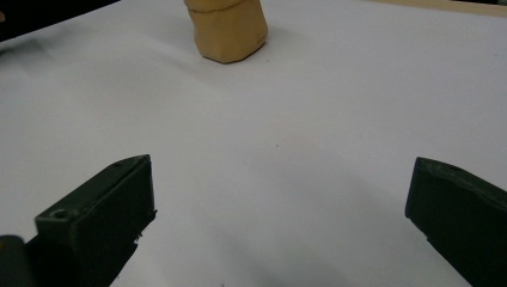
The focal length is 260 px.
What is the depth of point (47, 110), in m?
0.28
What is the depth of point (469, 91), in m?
0.20
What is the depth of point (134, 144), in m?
0.22
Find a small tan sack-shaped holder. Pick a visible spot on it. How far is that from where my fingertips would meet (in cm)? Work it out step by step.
Where the fingertips would meet: at (273, 163), depth: about 11.2 cm
Small tan sack-shaped holder: at (230, 20), depth: about 25.6 cm
Forward = object depth - fingertip depth = 25.6 - 11.2 = 14.4 cm
Right of the fingertips: about -3.1 cm
Down from the fingertips: about -13.0 cm
Straight-line distance = sqrt(forward^2 + right^2 + down^2) = sqrt(14.4^2 + (-3.1)^2 + (-13.0)^2) = 19.6 cm
